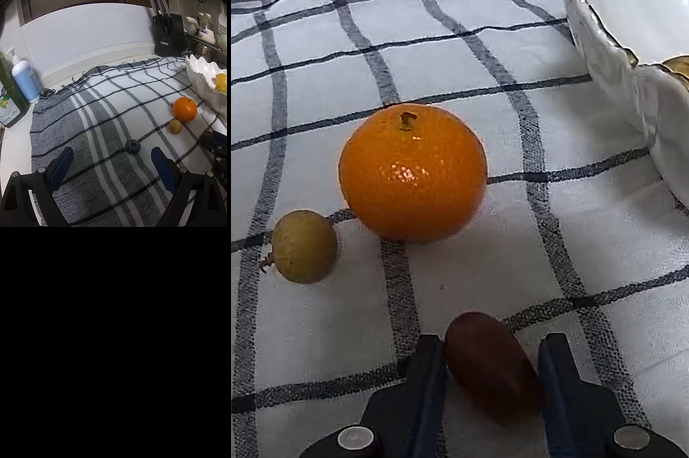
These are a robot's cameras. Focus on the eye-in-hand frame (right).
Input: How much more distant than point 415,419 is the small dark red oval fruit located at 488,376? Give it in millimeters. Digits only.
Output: 30
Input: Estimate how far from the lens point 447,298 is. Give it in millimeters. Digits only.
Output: 145
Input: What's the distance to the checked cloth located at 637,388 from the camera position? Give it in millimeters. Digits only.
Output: 121
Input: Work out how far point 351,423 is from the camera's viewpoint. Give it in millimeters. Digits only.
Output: 122
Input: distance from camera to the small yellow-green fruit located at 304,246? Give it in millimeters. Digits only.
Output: 142
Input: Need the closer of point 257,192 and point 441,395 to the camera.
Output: point 441,395
